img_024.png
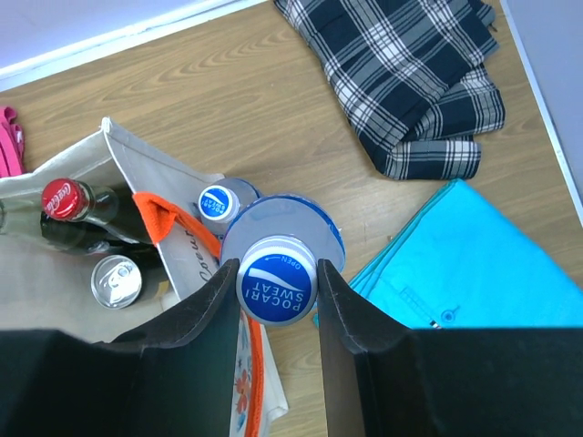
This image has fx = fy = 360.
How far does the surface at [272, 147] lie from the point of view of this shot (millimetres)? 510
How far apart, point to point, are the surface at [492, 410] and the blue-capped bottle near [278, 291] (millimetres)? 103
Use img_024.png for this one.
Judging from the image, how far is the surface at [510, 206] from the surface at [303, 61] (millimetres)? 349
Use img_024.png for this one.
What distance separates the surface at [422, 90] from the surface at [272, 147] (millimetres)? 210
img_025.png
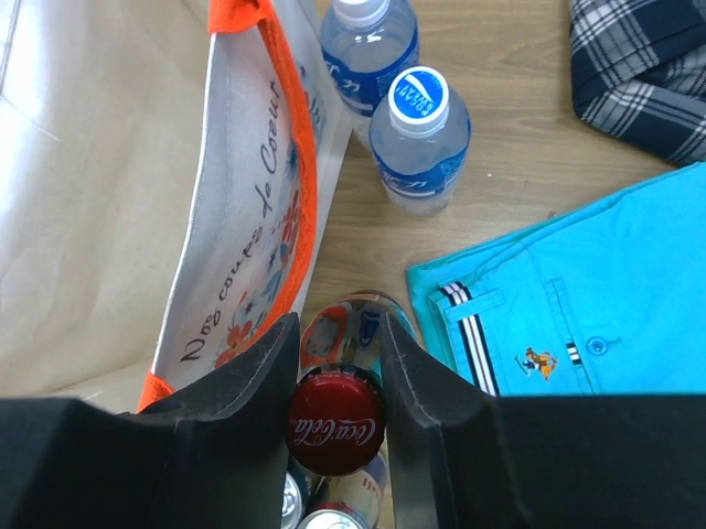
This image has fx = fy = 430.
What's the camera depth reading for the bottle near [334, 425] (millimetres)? 103
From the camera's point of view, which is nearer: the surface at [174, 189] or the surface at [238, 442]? surface at [238, 442]
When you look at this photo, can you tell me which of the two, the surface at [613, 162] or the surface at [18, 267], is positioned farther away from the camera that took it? surface at [613, 162]
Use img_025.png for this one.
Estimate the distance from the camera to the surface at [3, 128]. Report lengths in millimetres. 232
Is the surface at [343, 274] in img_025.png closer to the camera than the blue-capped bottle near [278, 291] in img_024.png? No
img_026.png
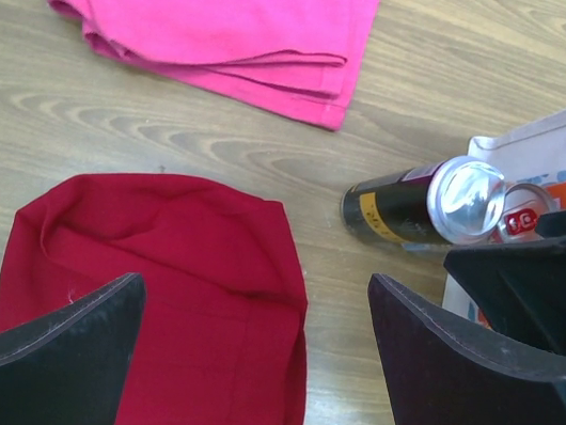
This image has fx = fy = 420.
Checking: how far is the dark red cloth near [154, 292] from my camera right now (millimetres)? 313
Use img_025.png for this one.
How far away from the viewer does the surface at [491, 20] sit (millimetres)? 416
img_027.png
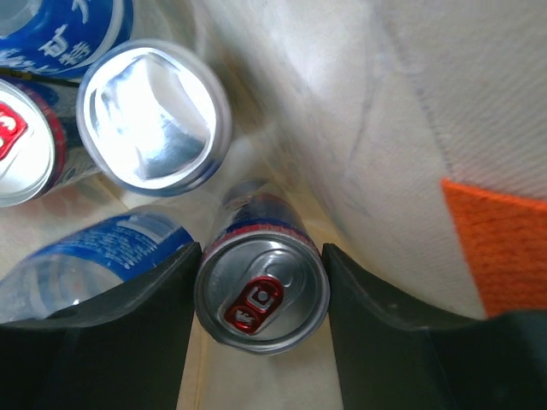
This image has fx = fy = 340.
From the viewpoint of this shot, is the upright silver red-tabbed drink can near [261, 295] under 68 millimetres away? No
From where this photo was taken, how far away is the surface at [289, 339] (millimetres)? 124
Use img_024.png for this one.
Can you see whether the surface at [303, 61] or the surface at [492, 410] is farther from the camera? surface at [303, 61]
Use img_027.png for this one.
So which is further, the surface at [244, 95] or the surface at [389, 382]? surface at [244, 95]
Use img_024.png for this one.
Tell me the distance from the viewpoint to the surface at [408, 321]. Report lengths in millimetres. 452
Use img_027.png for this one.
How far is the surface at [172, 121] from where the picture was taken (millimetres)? 116
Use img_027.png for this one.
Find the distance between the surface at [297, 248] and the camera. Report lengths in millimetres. 119
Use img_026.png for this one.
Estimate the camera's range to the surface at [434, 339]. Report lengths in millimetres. 90
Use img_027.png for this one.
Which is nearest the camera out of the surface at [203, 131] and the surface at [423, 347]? surface at [423, 347]
